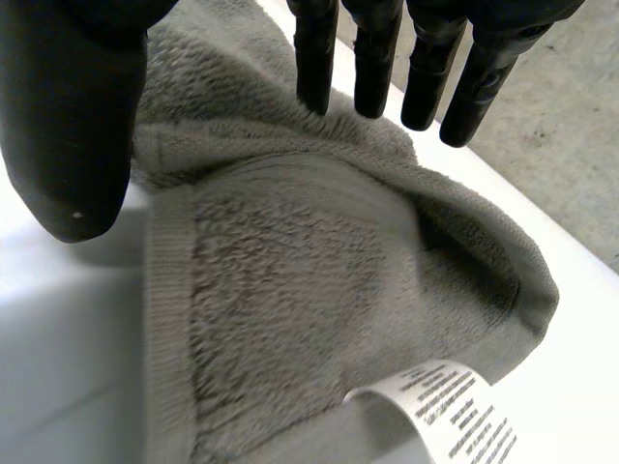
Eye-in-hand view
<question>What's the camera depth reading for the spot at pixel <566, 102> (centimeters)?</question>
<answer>Its depth is about 52.3 centimetres.</answer>
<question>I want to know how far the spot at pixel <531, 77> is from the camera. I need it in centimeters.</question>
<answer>Depth: 54.1 centimetres.</answer>
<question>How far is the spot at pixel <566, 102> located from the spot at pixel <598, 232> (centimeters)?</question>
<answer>They're about 18.7 centimetres apart.</answer>
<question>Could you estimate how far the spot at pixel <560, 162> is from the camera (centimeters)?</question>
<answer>54.0 centimetres, roughly.</answer>
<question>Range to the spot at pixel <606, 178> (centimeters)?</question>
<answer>It's 51.3 centimetres away.</answer>
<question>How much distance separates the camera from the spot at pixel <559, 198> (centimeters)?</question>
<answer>I'd say 54.9 centimetres.</answer>
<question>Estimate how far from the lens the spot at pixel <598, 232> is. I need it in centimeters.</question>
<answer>The camera is 53.0 centimetres from the spot at pixel <598, 232>.</answer>
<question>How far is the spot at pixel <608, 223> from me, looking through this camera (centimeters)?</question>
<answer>It's about 52.1 centimetres away.</answer>
